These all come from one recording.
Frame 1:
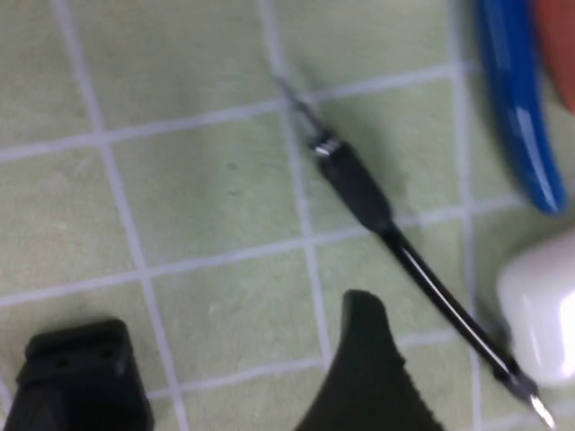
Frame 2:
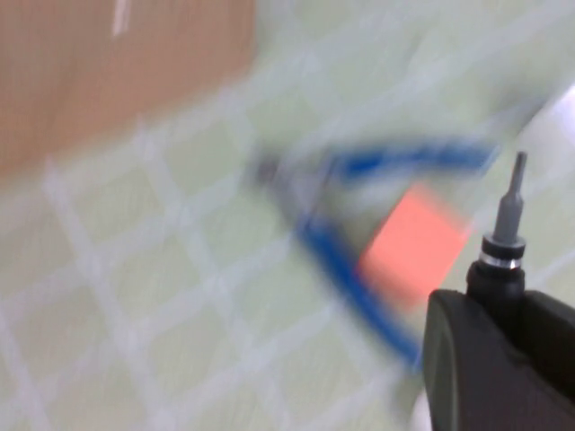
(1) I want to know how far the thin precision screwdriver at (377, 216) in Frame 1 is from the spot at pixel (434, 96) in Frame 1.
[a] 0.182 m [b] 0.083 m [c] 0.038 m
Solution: c
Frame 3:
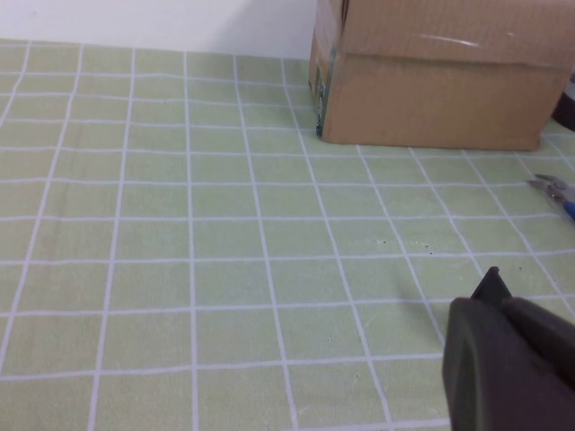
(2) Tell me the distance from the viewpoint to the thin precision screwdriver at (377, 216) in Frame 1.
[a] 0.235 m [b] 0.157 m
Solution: b
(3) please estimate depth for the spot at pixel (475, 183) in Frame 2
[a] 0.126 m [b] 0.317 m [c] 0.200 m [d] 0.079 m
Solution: b
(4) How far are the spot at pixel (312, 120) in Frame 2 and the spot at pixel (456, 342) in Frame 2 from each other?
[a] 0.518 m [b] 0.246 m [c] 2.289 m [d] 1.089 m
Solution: b
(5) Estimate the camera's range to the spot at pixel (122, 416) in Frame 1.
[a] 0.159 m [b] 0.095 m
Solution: a
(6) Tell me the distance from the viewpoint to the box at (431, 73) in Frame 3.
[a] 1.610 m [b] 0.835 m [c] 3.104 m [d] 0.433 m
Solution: d
